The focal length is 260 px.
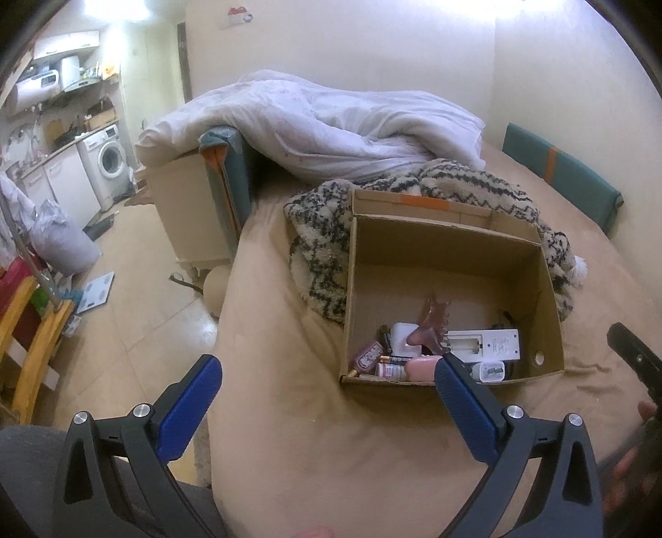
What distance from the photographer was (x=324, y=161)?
1.858ft

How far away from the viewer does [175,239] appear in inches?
35.27

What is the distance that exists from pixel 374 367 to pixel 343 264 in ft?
0.508

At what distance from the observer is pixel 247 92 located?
56.8 cm

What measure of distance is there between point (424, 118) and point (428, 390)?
29.57 inches

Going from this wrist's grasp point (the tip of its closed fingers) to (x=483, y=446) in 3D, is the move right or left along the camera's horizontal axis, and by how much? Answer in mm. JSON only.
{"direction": "right", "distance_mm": 49}

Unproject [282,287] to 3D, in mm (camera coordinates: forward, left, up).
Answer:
(411, 74, -10)

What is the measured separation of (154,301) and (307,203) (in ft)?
3.167

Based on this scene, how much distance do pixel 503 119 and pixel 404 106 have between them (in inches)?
38.12

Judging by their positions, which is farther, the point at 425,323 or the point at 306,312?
the point at 306,312

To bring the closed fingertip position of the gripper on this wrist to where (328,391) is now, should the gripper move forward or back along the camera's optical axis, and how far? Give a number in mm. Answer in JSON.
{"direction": "forward", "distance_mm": 160}

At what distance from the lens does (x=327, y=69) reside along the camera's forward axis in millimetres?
1197

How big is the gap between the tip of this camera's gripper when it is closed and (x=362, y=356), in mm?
195

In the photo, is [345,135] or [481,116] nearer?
[345,135]

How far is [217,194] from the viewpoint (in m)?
0.520

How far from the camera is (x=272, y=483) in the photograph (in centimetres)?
20.8

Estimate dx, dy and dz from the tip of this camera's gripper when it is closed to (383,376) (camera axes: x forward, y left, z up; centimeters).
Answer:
(15.5, -6.6, -7.9)

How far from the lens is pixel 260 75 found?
1.063 metres

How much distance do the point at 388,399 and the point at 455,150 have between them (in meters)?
0.746

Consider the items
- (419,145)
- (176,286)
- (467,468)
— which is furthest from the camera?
(176,286)

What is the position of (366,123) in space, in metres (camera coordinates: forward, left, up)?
(0.692, -0.121, 0.500)

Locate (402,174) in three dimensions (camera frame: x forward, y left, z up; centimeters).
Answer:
(54.4, -17.4, 25.0)

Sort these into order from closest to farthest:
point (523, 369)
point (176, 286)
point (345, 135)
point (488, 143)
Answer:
point (523, 369)
point (345, 135)
point (176, 286)
point (488, 143)

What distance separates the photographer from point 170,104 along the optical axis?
2.301 metres

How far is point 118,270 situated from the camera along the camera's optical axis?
1.151 m

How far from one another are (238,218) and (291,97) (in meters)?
0.517

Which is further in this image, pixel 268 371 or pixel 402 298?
pixel 402 298
